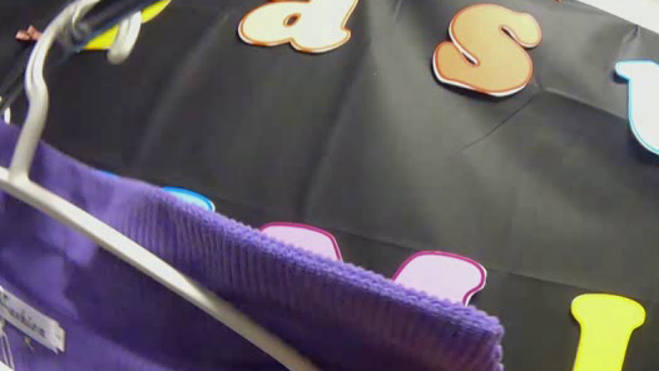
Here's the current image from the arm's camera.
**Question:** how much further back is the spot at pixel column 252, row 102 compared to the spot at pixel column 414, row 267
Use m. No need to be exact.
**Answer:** The spot at pixel column 252, row 102 sits 0.13 metres further back.

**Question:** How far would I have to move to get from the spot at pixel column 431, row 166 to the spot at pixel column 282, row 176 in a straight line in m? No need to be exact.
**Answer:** Estimated: 0.25 metres.

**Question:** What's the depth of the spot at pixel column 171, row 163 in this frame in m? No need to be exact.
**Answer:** The depth is 0.69 metres.

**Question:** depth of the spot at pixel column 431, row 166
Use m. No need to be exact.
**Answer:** Looks like 0.65 metres.

